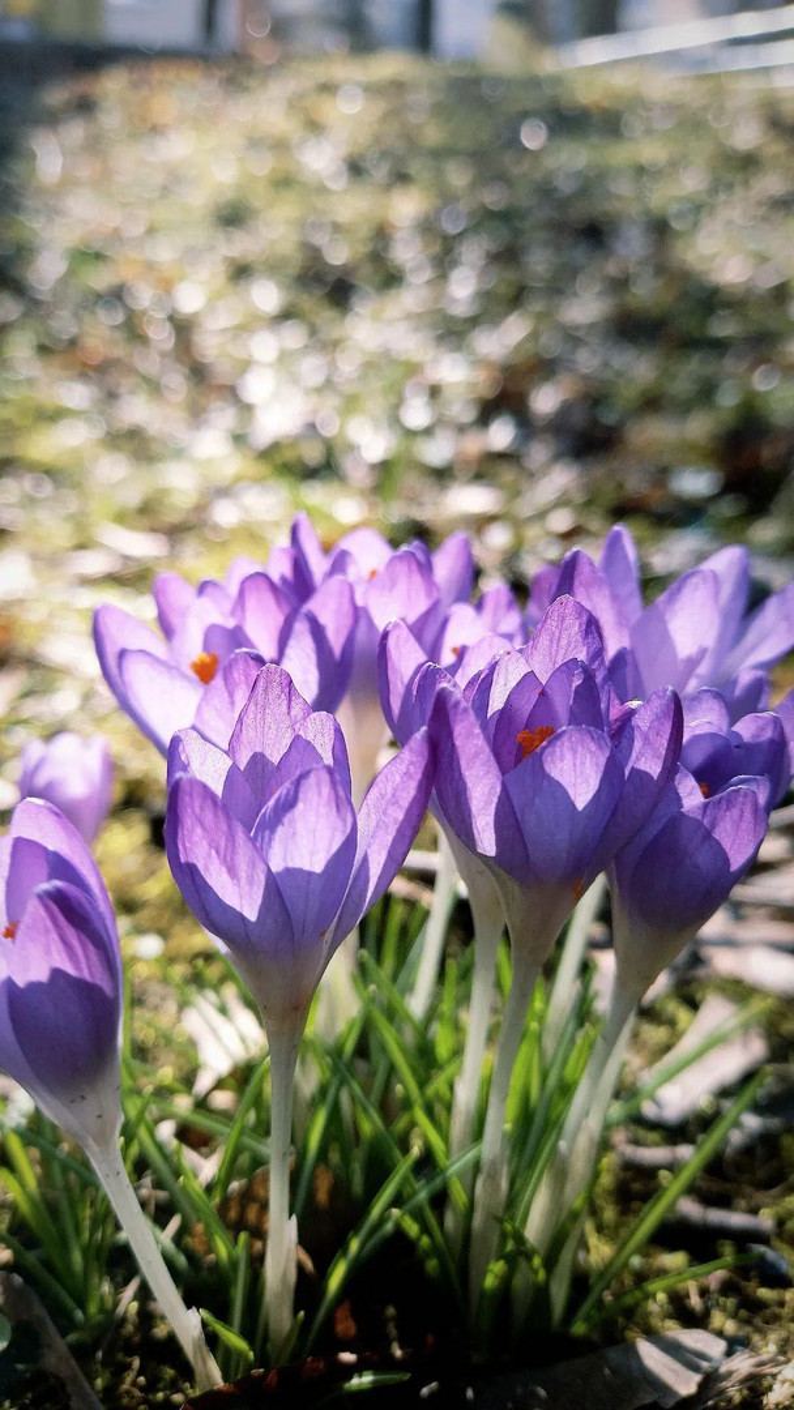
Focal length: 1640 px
The crocus petal at (387,828) or the green grass blade at (665,1201), farther from camera? Tell me briefly. -> My answer is the green grass blade.
In the real world which is larger: the white flower stem at (496,1128) or the purple crocus flower at (284,880)? Tell me briefly. -> Larger one: the purple crocus flower.
How much is the distance from the white flower stem at (496,1128) to the crocus petal at (387,828), in m? No need to be exact. Tell me briefly. -> It's about 0.06 m.
Which of these is closer to the viewer: the white flower stem at (496,1128) or the purple crocus flower at (284,880)? Tell me briefly. -> It's the purple crocus flower.
